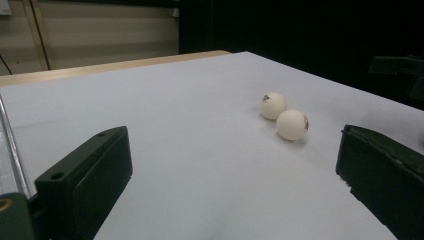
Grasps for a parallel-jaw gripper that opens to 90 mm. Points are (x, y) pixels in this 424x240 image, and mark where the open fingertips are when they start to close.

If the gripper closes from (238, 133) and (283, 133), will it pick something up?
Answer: No

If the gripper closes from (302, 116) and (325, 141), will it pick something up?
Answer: No

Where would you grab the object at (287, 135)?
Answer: [[266, 132], [308, 132]]

